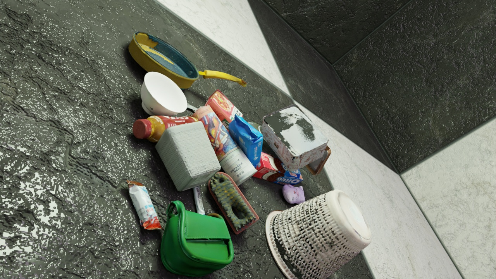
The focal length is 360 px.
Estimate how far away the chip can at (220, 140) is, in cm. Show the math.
Edges: (197, 109), (247, 179)
Actual size across the line of sight ~ 22.1 cm
Size in pixels = sqrt((247 - 197)**2 + (179 - 109)**2) = 86 px
Depth = focal length * actual size / size in pixels = 360 * 22.1 / 86 = 92.5 cm
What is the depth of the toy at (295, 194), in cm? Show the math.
Edges: (282, 193), (304, 193)
Actual size across the line of sight ~ 6.6 cm
Size in pixels = 304 - 282 = 22 px
Depth = focal length * actual size / size in pixels = 360 * 6.6 / 22 = 108.0 cm
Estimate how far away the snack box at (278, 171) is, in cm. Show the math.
Edges: (258, 164), (302, 181)
Actual size across the line of sight ~ 14.2 cm
Size in pixels = sqrt((302 - 258)**2 + (181 - 164)**2) = 47 px
Depth = focal length * actual size / size in pixels = 360 * 14.2 / 47 = 108.8 cm
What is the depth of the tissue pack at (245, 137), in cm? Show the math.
Edges: (229, 122), (259, 162)
Actual size across the line of sight ~ 13.2 cm
Size in pixels = sqrt((259 - 229)**2 + (162 - 122)**2) = 50 px
Depth = focal length * actual size / size in pixels = 360 * 13.2 / 50 = 95.0 cm
